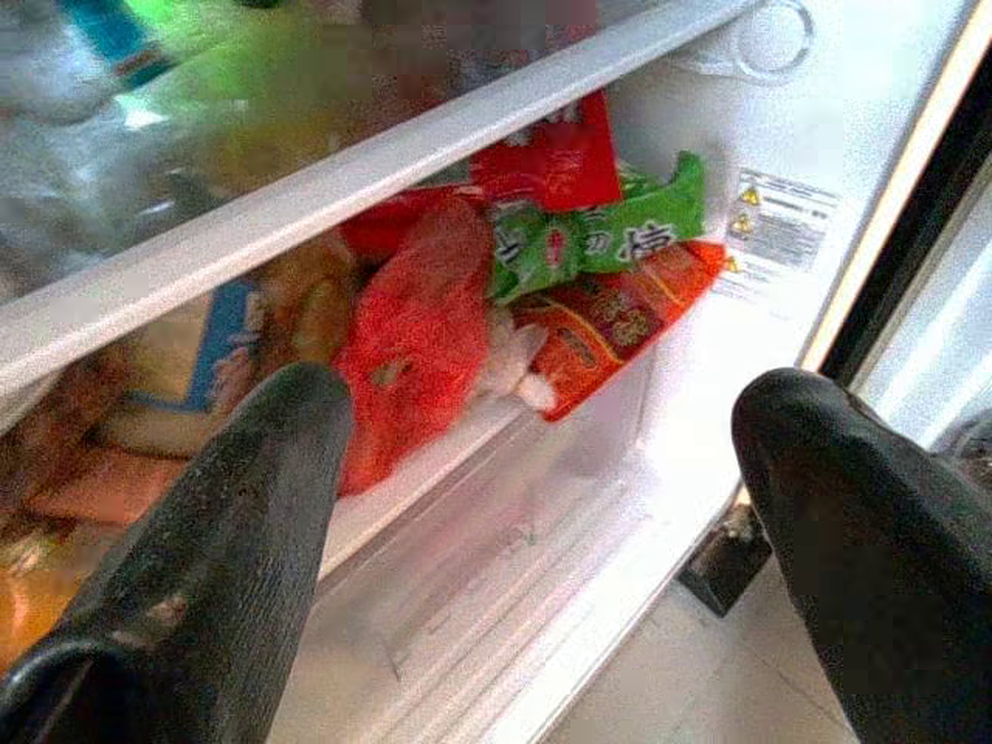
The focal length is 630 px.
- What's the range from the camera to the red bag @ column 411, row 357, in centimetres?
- Approx. 38.7 cm.
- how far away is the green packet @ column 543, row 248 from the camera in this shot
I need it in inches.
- Approx. 17.4 in.
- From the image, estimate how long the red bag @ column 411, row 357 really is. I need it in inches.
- Approx. 7.6 in.
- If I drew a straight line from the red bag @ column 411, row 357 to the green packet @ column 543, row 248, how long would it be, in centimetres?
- Approx. 12.6 cm.
